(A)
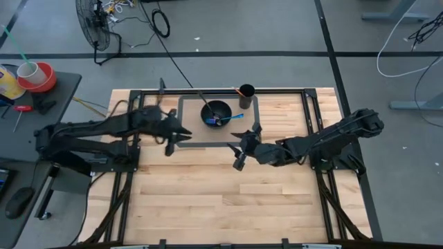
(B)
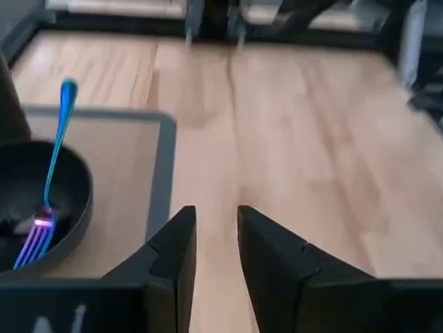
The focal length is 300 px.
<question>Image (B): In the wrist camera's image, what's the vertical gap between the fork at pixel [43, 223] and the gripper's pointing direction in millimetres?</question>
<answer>104 mm down</answer>
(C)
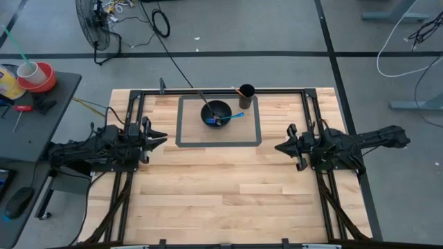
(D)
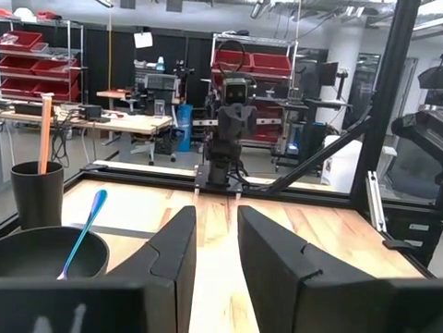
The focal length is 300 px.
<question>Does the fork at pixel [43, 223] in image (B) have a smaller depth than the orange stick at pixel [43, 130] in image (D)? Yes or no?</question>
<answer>yes</answer>
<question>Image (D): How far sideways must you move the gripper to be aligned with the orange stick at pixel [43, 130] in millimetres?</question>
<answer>212 mm left</answer>
